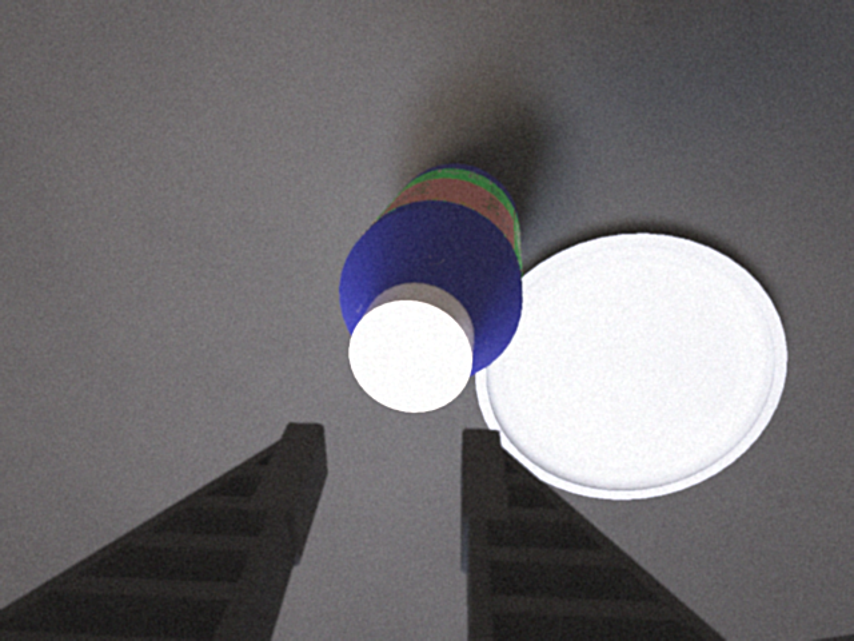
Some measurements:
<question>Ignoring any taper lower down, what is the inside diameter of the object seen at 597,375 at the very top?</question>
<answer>~126 millimeters.</answer>
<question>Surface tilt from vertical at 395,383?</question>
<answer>~90 deg.</answer>
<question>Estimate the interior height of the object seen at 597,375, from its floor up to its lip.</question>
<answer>~8 millimeters.</answer>
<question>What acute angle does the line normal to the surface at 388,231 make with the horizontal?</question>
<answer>~31 deg.</answer>
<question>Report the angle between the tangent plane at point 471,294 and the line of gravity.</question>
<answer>~31 deg.</answer>
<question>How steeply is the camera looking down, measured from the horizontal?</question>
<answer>~66 deg.</answer>
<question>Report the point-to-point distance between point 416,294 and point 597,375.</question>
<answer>~161 millimeters.</answer>
